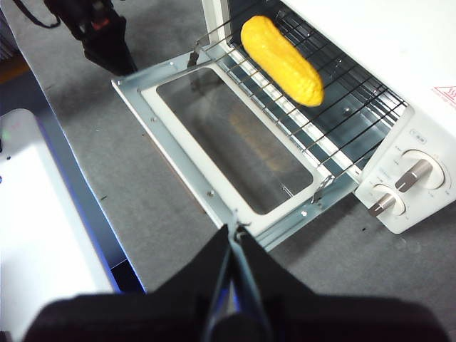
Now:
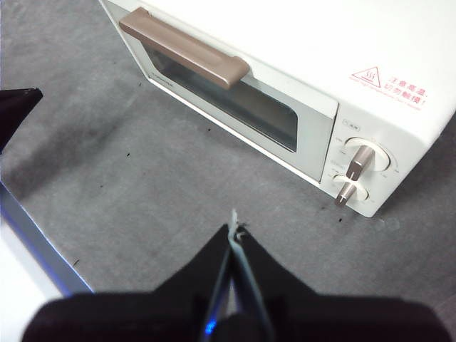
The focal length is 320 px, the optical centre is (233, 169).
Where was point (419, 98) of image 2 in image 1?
out of view
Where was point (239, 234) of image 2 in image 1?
on the gripper
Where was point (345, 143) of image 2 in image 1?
[403, 154]
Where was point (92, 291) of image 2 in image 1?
[113, 228]
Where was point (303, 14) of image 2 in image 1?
[400, 17]
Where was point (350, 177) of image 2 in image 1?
[399, 188]
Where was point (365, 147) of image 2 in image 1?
[424, 161]
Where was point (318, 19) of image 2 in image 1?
[414, 26]
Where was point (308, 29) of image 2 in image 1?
[402, 33]
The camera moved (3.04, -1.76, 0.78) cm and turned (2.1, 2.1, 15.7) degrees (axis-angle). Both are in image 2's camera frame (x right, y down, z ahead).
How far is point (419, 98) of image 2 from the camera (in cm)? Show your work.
In image 1: out of view, so can't triangulate
Depth by eye ≈ 20.9 cm
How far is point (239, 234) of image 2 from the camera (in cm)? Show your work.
In image 1: it moves with the camera, so can't triangulate
Depth by eye ≈ 11.7 cm
